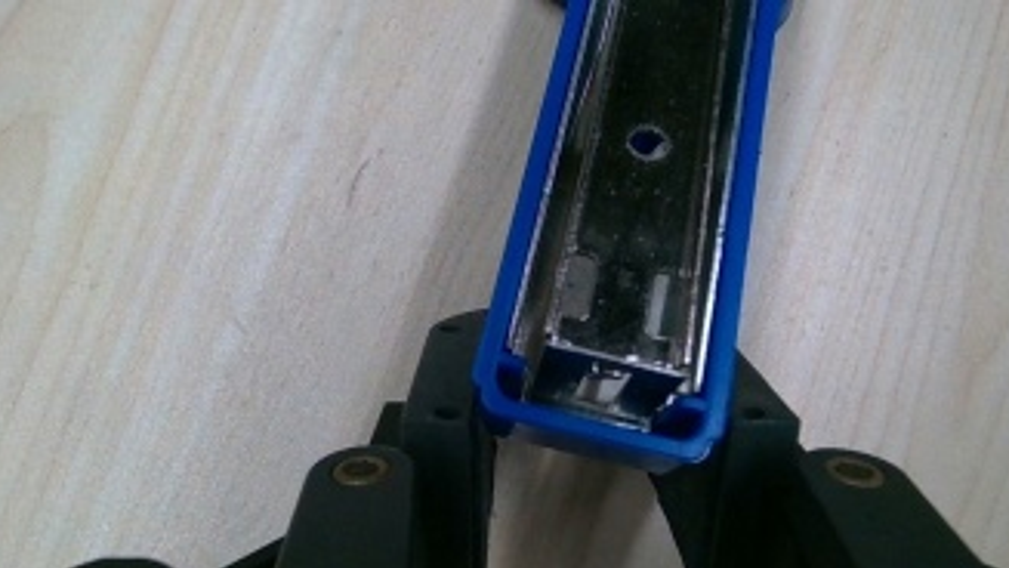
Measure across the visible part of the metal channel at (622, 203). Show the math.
Actual size ≈ 1.8 cm
Opposite edges: (548, 191), (721, 220)
Apparent size = √((721 − 548)² + (220 − 191)²) = 175 px
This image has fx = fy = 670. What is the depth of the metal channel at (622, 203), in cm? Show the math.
Depth = focal length × actual size ÷ apparent size = 670 × 1.8 ÷ 175 = 6.9 cm
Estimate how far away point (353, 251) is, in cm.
11.6
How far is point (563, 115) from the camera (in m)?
0.07
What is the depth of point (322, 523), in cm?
6.3
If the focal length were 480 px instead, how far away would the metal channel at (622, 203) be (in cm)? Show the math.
Depth = focal length × actual size ÷ apparent size = 480 × 1.8 ÷ 175 = 4.9 cm
